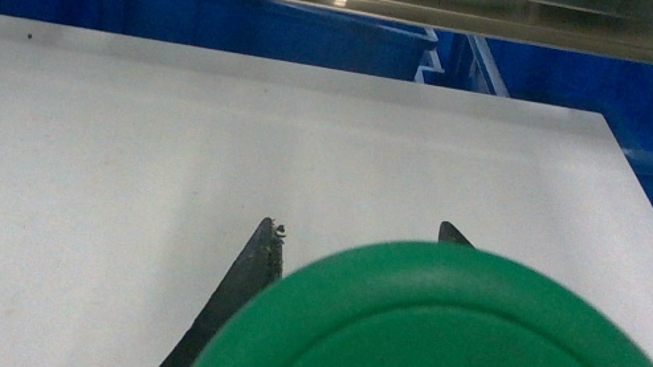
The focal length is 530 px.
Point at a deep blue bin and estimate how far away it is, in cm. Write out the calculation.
Location: (172, 13)
Edge pixels: (105, 1), (421, 54)
Apparent span = √((421 - 105)² + (54 - 1)²) = 320 px
Real span ≈ 44.4 cm
Distance = focal length × real span / apparent span = 530 × 44.4 / 320 = 73.5 cm
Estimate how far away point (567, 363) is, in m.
0.064
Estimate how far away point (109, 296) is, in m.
0.285
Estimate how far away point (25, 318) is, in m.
0.270
